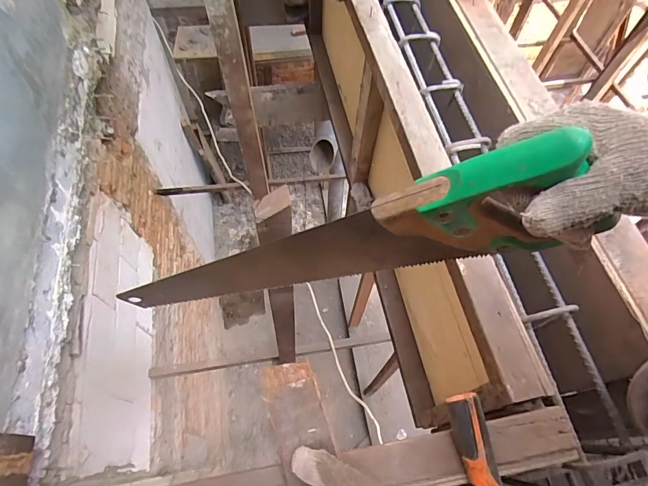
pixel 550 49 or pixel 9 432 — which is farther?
pixel 550 49

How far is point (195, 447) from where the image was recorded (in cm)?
238.1

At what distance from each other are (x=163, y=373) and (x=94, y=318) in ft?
1.713

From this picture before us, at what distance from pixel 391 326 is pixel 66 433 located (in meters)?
1.009

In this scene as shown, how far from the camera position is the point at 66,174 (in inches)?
50.34

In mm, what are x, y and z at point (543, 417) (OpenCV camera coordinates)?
(236, 188, 424)

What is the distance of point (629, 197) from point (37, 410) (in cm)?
123.8

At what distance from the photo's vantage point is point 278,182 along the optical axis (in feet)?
8.057

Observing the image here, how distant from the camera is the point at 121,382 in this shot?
1.547 meters

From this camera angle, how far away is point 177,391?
2180 millimetres

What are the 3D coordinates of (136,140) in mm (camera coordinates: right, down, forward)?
(-1059, -581, 2230)

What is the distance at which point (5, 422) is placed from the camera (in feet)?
2.774

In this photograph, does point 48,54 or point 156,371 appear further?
point 156,371

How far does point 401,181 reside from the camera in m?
1.004

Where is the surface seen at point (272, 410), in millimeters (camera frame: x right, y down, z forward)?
(-52, 170, 400)

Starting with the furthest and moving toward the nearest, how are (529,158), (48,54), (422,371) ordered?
(48,54) > (422,371) > (529,158)

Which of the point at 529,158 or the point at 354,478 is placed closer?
the point at 529,158

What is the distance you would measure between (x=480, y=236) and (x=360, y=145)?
61.8 cm

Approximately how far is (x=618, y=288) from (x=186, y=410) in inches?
93.35

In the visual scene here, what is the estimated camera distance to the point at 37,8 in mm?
1237

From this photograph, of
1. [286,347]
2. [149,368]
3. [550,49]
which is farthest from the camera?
[550,49]

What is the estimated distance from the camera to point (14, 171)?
3.303 ft

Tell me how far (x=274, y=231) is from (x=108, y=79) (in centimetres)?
153.2
